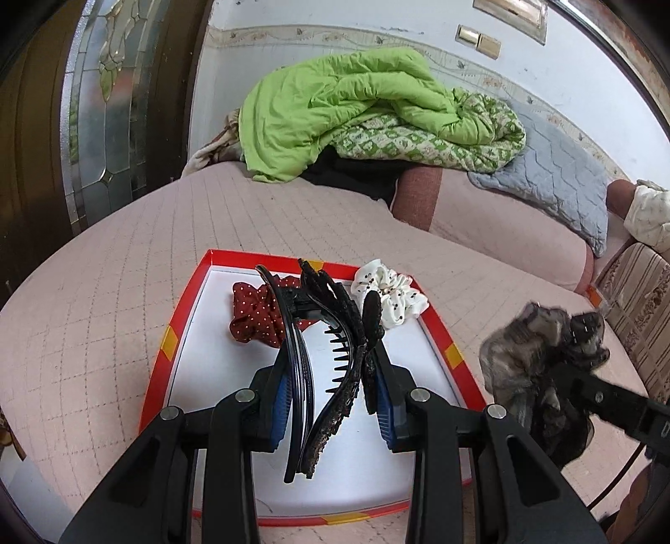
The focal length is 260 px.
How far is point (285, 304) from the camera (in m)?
0.113
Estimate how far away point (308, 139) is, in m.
0.563
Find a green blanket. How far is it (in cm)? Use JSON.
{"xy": [335, 101], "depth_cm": 56.0}
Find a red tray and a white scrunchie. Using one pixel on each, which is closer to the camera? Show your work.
Red tray: at (170, 339), depth ≈ 17.2 cm
White scrunchie: at (390, 299), depth ≈ 27.3 cm
Compare the depths: 17.2 < 27.3
Answer: red tray
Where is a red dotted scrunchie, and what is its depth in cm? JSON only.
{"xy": [253, 312], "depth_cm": 20.9}
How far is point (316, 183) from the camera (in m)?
0.620
